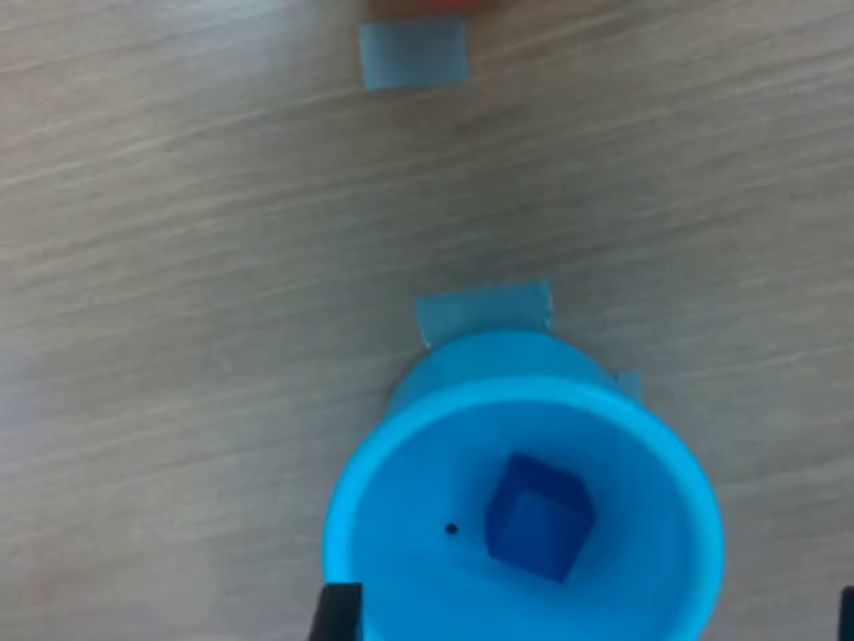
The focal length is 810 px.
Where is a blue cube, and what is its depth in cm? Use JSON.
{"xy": [541, 514], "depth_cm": 24.8}
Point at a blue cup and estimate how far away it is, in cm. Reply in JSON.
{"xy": [494, 397], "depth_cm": 19.5}
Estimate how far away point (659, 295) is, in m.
0.261
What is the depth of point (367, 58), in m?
0.245
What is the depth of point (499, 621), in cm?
25.0
